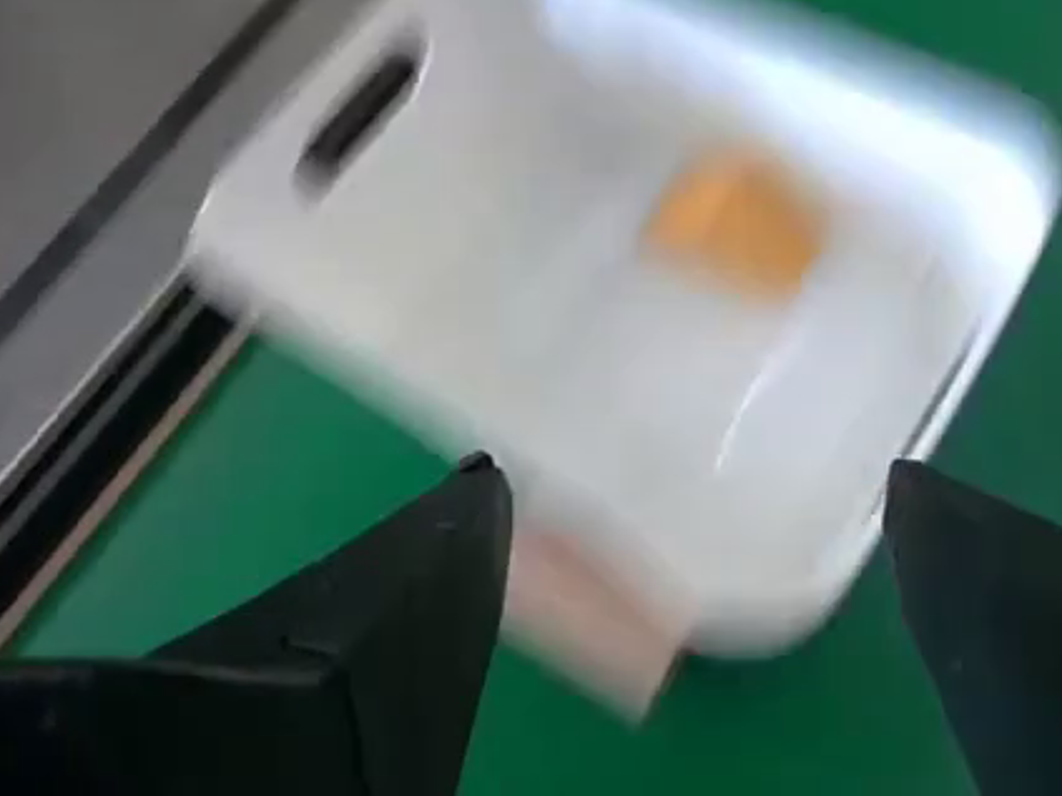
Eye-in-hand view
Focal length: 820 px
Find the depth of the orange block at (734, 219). Somewhere near 25.2 cm.
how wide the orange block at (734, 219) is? 5.2 cm wide.
